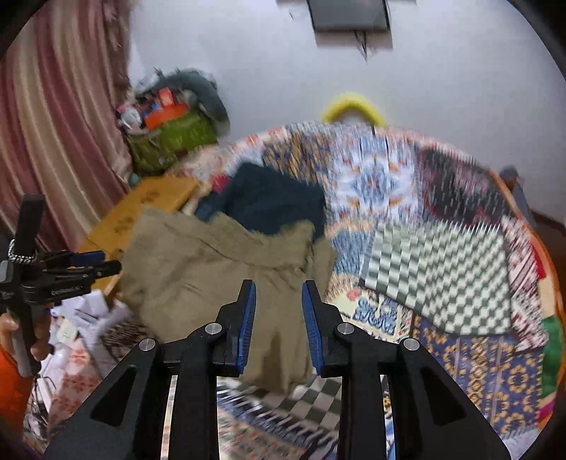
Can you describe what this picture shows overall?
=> A beige garment lies on a surface covered with brightly patterned fabric, with a dark navy piece of cloth just behind it. Two dark gripper fingers reach in from the bottom edge. In the background there is a pale wall, a striped curtain on the left, and part of a person's hand near a black device.
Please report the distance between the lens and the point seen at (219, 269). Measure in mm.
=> 273 millimeters
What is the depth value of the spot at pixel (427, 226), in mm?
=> 327 millimeters
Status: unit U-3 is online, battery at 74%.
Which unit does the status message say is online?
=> Unit U-3
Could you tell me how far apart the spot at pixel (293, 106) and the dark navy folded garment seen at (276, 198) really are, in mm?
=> 1128 millimeters
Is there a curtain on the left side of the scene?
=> Yes, a striped one.
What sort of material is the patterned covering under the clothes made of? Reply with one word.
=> Fabric
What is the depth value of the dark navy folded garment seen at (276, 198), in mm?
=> 386 millimeters
